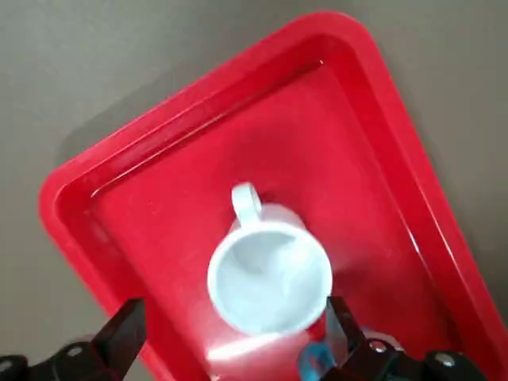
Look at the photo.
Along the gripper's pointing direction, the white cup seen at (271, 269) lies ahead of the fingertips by 7.2 centimetres.
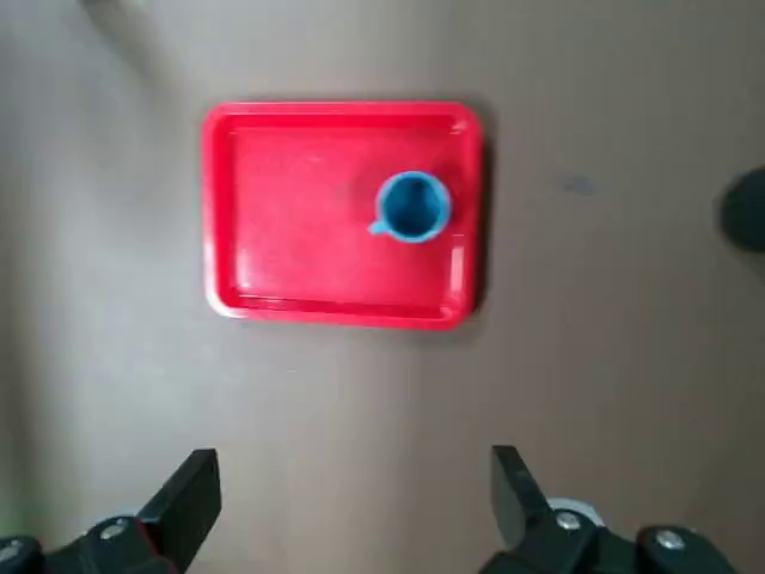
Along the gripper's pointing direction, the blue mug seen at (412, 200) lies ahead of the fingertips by 41.4 centimetres.
